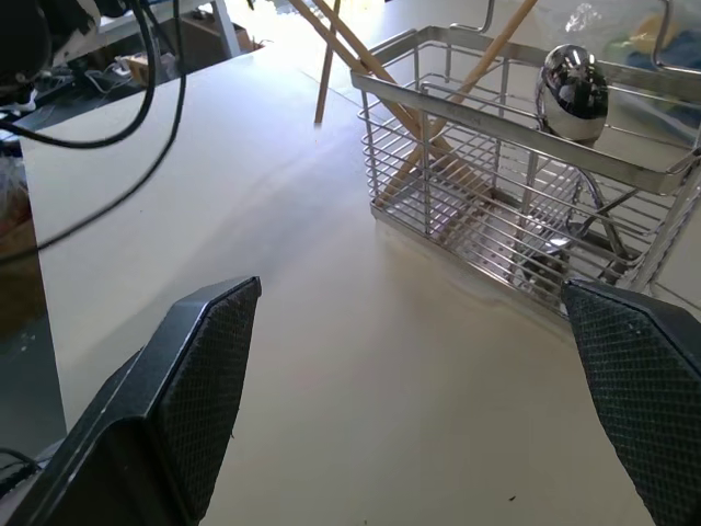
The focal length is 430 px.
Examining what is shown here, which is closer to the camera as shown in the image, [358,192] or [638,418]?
[638,418]

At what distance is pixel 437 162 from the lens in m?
0.298

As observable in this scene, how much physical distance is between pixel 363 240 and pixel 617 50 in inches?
12.88

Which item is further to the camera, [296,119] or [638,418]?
[296,119]

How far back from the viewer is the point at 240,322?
8.9cm

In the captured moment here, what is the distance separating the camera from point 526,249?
11.68 inches

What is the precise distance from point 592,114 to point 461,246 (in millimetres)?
154

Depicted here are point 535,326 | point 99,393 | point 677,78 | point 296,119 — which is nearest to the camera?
point 99,393

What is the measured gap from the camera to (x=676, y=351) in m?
0.065

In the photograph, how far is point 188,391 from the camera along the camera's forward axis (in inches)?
2.53

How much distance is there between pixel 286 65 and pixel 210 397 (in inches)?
26.43

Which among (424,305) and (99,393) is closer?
(99,393)

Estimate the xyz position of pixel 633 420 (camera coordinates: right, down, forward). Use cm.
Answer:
(5.0, 2.7, 7.4)

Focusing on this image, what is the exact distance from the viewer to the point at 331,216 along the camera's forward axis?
0.401 metres

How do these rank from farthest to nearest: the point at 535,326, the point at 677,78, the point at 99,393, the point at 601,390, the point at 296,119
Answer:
the point at 296,119, the point at 535,326, the point at 677,78, the point at 601,390, the point at 99,393

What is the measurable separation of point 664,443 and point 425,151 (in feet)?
0.796

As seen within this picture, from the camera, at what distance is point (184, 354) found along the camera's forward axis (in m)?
0.065

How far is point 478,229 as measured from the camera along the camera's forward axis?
34.7 cm

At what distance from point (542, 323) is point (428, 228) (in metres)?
0.111

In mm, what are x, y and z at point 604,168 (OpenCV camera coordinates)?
(115, -42, 191)

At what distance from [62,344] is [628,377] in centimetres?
39.3

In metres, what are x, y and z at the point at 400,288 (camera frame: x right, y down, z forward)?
(0.042, 0.020, 0.329)

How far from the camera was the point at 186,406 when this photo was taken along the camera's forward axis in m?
0.064
